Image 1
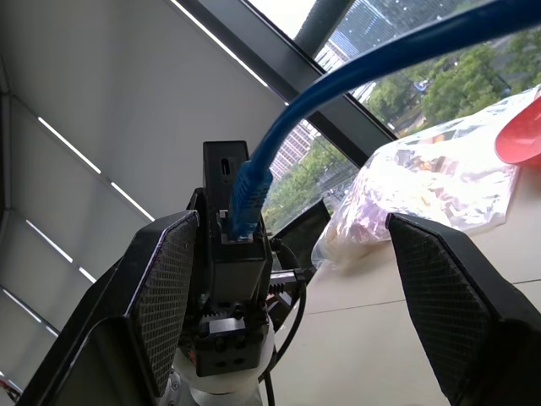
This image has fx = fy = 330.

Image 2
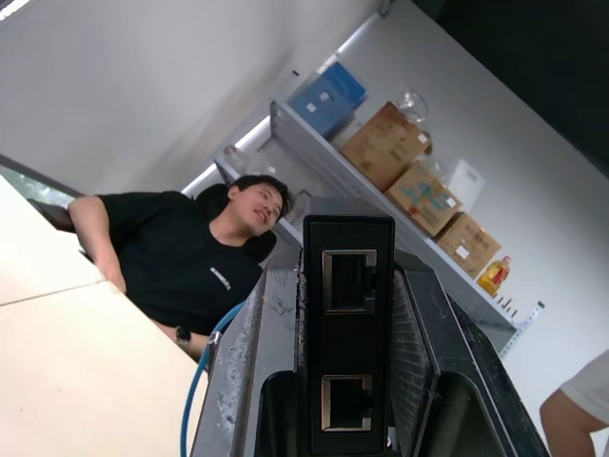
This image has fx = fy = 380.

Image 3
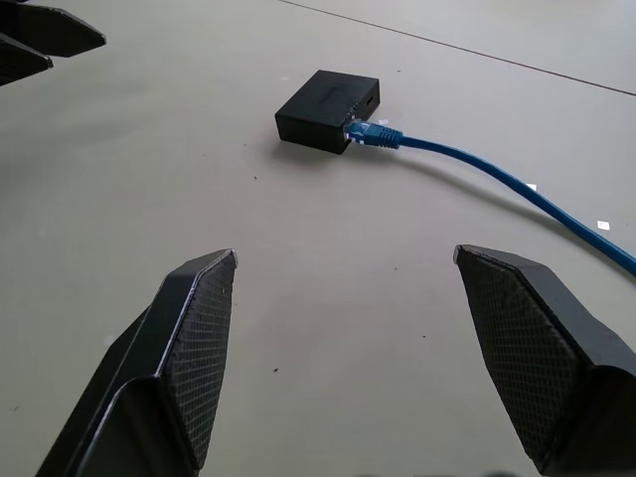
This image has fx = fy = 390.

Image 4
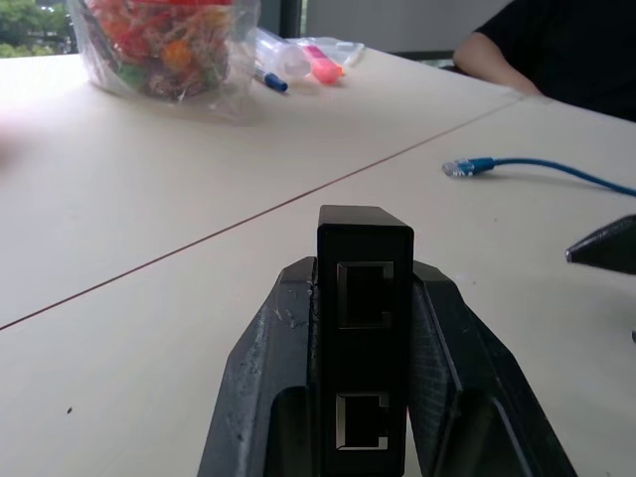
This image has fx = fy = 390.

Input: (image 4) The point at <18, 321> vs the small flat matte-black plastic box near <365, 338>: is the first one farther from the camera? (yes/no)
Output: Yes.
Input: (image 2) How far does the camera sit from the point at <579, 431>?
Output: The point at <579, 431> appears at a camera distance of 78.7 cm.
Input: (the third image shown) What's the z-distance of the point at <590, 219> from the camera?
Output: The point at <590, 219> has a depth from the camera of 16.8 cm.
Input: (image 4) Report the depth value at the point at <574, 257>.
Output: From the lens, the point at <574, 257> is about 16.2 cm away.
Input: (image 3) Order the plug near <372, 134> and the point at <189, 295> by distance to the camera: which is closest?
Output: For the plug near <372, 134> versus the point at <189, 295>, closer to the camera is the point at <189, 295>.
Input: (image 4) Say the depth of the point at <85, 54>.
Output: The point at <85, 54> has a depth from the camera of 29.2 cm.
